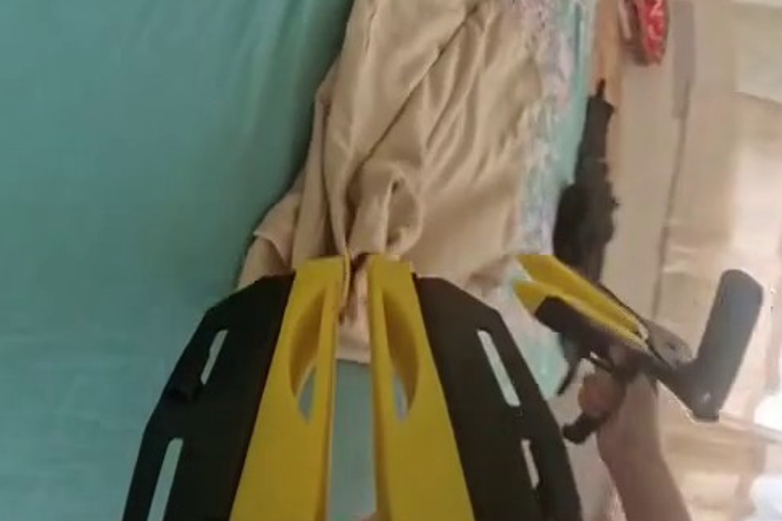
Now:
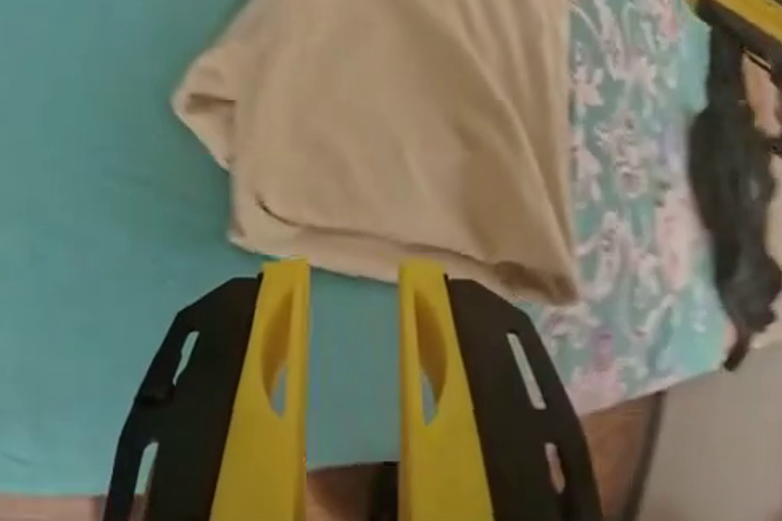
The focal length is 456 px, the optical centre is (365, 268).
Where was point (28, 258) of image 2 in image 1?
[34, 457]
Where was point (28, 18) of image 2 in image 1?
[11, 128]
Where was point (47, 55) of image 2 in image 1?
[40, 191]
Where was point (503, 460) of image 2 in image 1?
on the gripper
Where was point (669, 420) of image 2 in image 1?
hidden
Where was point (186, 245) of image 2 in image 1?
hidden
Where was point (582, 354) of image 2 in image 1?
hidden
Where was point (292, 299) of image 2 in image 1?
moved
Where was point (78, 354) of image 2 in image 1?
out of view
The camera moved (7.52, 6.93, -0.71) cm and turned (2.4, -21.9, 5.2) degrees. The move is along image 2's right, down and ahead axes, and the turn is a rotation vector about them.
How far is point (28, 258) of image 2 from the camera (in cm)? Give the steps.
In image 1: (34, 457)
Lens distortion: too large to triangulate
Depth ≈ 13.6 cm
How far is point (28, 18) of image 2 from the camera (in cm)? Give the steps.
In image 1: (11, 128)
Lens distortion: too large to triangulate
Depth ≈ 12.8 cm
